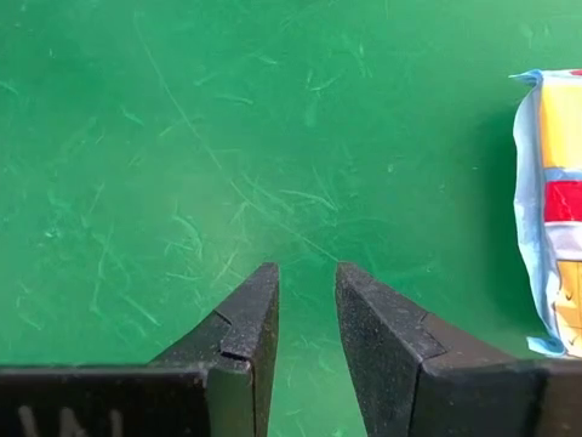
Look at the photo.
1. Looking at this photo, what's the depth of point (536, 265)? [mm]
Around 152 mm.
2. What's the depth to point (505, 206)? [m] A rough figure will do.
It's roughly 0.18 m from the lens.
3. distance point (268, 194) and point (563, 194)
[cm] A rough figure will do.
Close to 12 cm.
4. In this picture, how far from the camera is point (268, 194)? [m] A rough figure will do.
Its depth is about 0.20 m.
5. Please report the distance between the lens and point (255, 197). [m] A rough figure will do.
I'd estimate 0.20 m.
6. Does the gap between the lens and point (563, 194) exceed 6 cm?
yes
